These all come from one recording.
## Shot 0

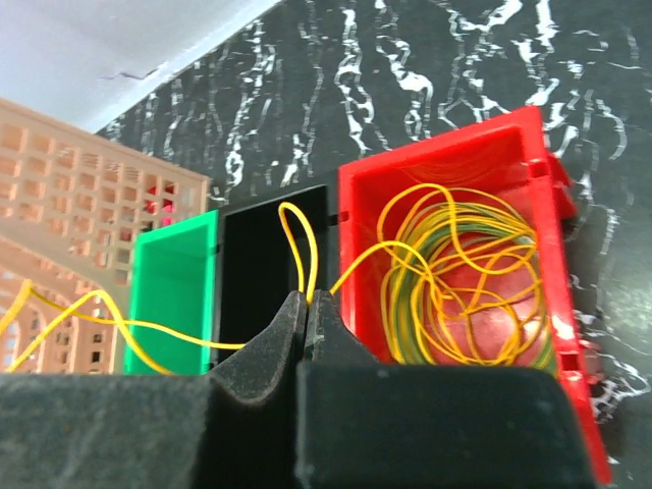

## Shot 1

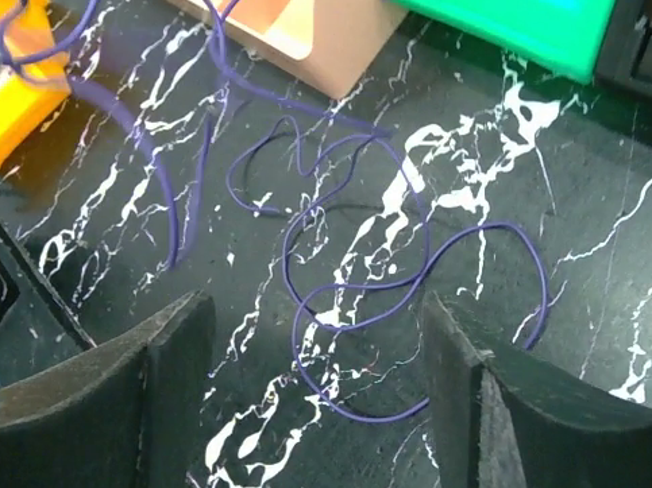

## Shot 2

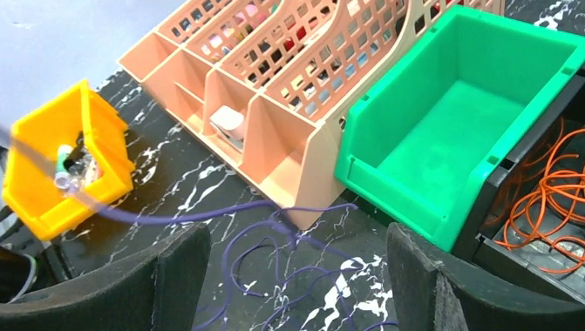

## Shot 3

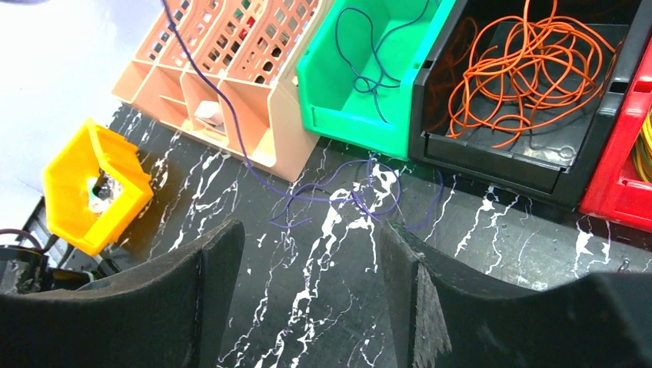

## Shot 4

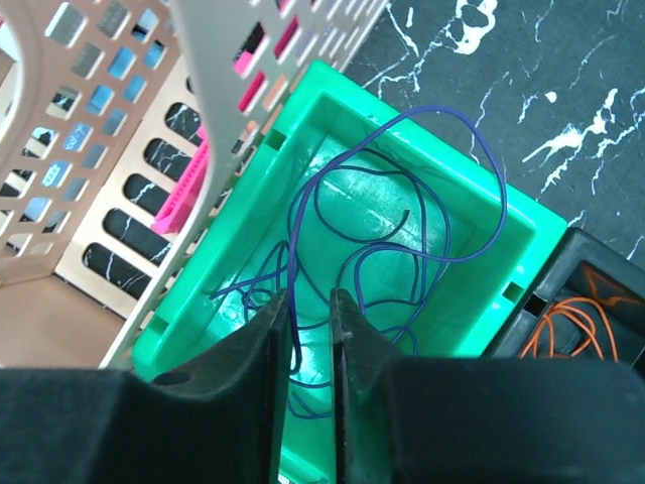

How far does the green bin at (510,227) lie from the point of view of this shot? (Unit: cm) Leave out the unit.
18.1

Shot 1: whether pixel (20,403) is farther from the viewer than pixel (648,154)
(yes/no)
No.

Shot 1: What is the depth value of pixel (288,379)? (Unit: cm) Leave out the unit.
28.7

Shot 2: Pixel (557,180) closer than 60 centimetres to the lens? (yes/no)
Yes.

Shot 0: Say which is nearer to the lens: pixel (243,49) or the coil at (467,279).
coil at (467,279)

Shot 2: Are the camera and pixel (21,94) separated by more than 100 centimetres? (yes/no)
No.

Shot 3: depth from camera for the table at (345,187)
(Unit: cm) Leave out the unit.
33.4

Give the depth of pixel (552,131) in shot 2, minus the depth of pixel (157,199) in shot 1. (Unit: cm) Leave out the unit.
-12.7

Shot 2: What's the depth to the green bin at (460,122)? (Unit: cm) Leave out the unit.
35.3

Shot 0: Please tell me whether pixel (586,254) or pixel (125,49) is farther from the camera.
pixel (125,49)

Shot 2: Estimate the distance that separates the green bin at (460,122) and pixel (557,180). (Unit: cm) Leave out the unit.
10.0

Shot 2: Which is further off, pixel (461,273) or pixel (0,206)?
pixel (0,206)

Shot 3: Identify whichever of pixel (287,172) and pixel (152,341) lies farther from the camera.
pixel (287,172)

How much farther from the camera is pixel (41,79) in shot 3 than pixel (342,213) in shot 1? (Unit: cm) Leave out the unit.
29.7

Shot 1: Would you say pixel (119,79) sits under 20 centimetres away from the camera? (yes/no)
No.

